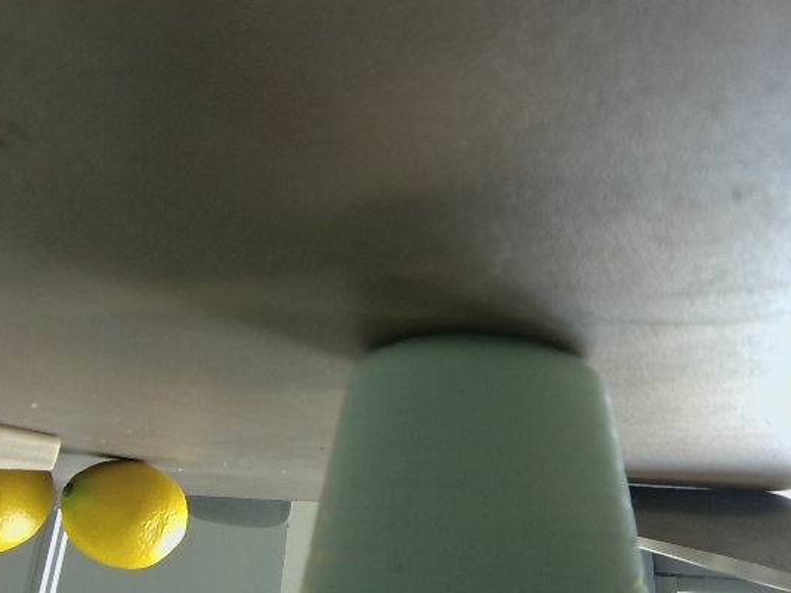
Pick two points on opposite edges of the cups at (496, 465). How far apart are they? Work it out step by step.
Real size ≈ 5.7 cm
Endpoints: (328, 465), (623, 465)
Apparent size = 623 − 328 = 295 px
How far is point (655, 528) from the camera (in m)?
0.363
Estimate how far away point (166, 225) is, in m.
0.098
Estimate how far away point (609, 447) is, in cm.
13.2
